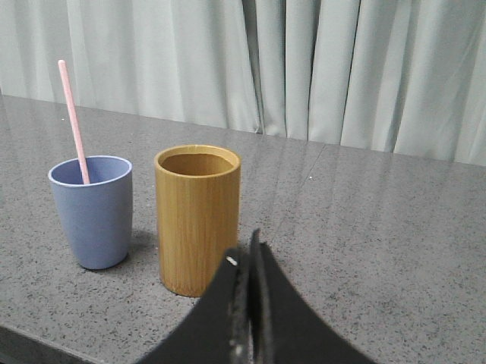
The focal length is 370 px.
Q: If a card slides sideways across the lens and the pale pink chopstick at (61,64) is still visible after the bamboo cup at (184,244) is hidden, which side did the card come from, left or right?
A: right
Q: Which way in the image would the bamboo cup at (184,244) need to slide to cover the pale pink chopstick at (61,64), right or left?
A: left
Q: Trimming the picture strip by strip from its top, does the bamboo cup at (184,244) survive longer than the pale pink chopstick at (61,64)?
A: yes
